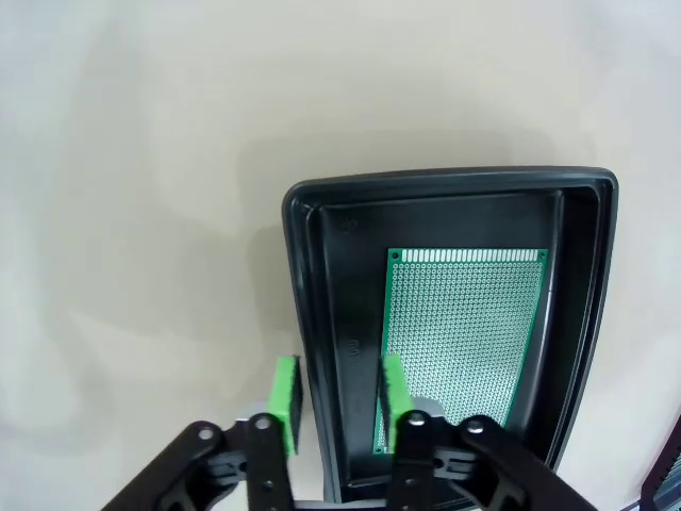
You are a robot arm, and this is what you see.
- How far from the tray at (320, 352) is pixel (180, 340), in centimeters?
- ~7.1cm
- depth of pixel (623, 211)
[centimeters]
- ~16.6cm
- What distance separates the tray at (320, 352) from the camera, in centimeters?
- ~14.7cm
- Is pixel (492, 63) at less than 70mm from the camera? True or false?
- false
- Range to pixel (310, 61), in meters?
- ~0.135m
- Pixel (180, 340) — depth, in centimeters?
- ~16.9cm
